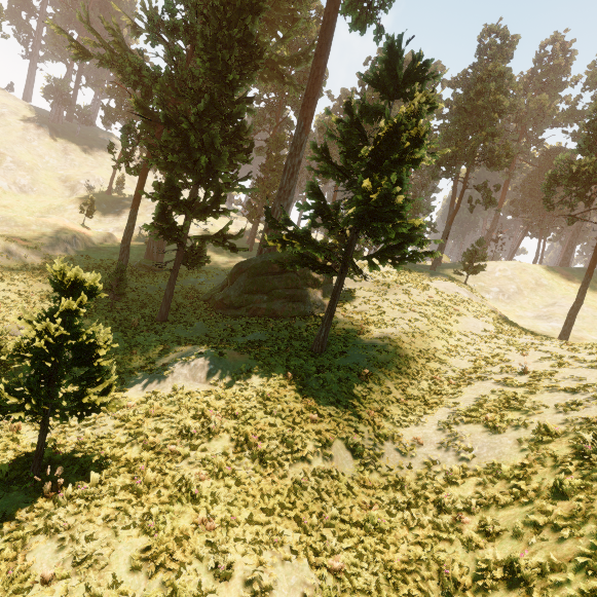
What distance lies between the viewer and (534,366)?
17.0 m

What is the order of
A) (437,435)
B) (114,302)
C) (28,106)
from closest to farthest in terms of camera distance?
(437,435) < (114,302) < (28,106)

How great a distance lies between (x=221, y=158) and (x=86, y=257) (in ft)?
69.3

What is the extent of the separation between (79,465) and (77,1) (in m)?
97.2

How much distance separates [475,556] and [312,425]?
19.9 feet

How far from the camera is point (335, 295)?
18.2 metres

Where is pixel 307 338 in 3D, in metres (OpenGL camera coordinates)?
(0.57, -2.52, -20.66)

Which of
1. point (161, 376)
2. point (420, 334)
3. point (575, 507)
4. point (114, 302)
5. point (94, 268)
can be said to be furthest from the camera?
point (94, 268)

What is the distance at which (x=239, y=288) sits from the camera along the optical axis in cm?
2594

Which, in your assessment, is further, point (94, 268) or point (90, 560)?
point (94, 268)

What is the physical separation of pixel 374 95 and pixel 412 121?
3778cm

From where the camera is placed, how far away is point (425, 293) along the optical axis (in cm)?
2867

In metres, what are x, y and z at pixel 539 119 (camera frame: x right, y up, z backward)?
(40.07, 29.70, -55.43)

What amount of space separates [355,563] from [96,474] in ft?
23.3

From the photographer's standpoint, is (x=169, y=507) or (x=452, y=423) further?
(x=452, y=423)

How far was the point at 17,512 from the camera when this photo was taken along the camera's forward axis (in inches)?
315

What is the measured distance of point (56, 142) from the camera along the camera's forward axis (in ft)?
215

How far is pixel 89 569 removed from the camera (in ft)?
21.8

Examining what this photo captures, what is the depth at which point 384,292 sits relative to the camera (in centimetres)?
2905

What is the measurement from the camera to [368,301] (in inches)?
1080

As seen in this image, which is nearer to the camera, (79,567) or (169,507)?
(79,567)

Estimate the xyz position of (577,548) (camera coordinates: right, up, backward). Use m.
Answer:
(5.82, -5.21, -6.99)

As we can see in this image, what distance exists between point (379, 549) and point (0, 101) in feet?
324
